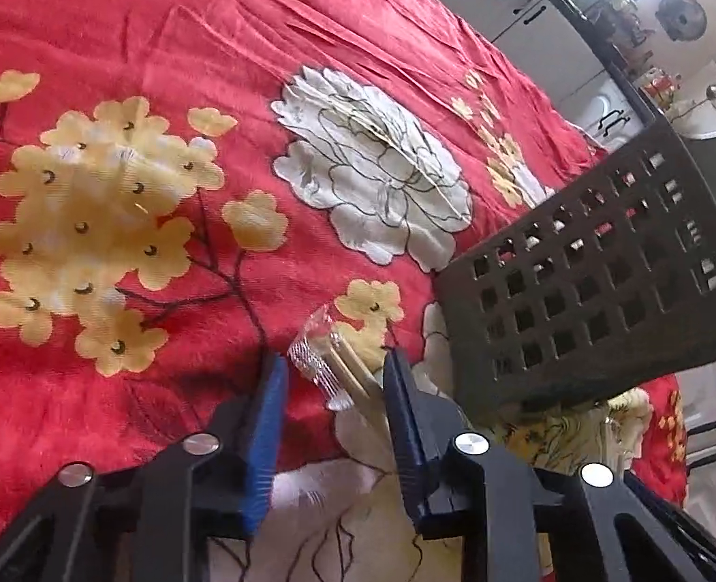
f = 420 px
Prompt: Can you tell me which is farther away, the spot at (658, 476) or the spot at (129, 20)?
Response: the spot at (658, 476)

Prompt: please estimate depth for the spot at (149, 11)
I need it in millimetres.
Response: 130 mm

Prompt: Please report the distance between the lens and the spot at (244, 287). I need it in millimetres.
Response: 124 mm

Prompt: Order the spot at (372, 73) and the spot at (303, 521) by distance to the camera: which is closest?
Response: the spot at (303, 521)

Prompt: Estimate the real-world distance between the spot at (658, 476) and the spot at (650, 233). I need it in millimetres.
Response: 350 mm

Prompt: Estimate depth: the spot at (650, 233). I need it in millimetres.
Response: 111 mm

